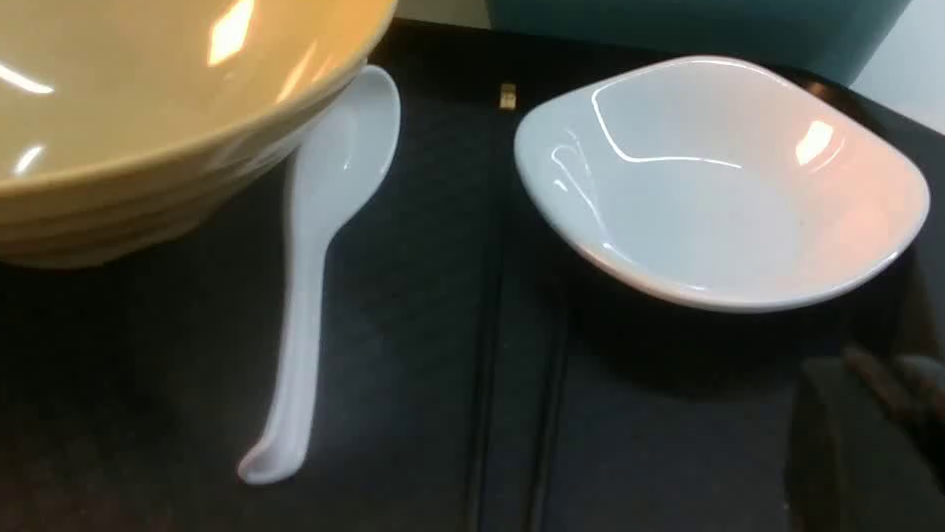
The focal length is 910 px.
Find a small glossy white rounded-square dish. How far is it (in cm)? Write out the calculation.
Pixel: (720, 191)
Edges: (559, 97), (872, 277)
Span in pixels = √((872 - 559)² + (277 - 97)²) = 361 px
True span ≈ 13.0 cm
Distance from the camera = focal length × true span / span in pixels = 910 × 13.0 / 361 = 32.8 cm
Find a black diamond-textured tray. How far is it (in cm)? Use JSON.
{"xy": [680, 433], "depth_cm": 27.0}
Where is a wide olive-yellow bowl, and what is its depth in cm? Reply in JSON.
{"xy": [80, 62], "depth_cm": 36.1}
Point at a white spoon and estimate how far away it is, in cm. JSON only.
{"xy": [319, 231], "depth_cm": 31.9}
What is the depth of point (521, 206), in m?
0.341
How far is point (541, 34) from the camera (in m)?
0.424
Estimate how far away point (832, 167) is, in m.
0.337
